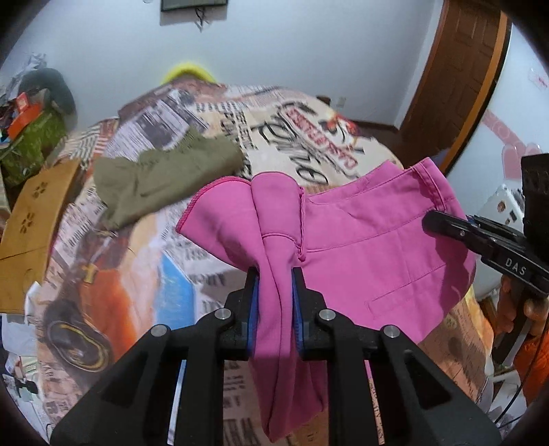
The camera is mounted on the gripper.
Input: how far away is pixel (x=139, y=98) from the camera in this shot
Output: Pixel (x=139, y=98) lies at roughly 50.0 centimeters from the camera.
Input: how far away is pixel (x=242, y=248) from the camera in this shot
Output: Pixel (x=242, y=248) lies at roughly 10.9 centimeters from the camera.
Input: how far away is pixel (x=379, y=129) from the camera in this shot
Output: Pixel (x=379, y=129) lies at roughly 195.6 centimeters from the camera.
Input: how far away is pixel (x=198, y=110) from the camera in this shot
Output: Pixel (x=198, y=110) lies at roughly 49.5 centimeters from the camera.
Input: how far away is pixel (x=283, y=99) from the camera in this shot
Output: Pixel (x=283, y=99) lies at roughly 56.5 centimeters from the camera.
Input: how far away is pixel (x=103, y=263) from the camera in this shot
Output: Pixel (x=103, y=263) lies at roughly 24.9 centimeters from the camera.
